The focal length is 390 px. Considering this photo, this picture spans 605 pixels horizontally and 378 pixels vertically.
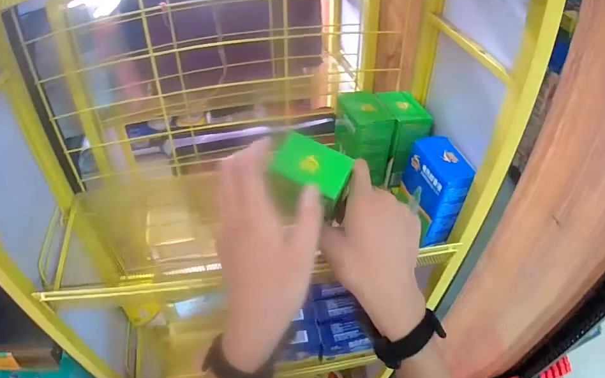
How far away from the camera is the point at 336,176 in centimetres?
35.5

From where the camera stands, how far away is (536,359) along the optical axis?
36.85 inches

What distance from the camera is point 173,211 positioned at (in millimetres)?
894

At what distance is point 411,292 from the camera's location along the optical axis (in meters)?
0.339

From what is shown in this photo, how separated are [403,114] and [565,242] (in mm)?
355

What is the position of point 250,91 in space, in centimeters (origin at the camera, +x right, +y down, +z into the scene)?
(-8.0, -15.3, 59.9)

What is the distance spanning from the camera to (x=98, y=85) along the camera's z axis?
553 mm

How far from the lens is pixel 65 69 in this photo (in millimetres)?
493

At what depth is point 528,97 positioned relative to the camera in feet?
0.905

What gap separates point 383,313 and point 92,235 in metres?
0.430

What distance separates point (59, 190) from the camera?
43.1 centimetres

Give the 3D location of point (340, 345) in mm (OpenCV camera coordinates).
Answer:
(64, 251, 594)

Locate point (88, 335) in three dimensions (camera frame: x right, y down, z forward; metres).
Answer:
(-0.302, 0.207, 0.467)

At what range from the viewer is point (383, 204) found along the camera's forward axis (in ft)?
1.175
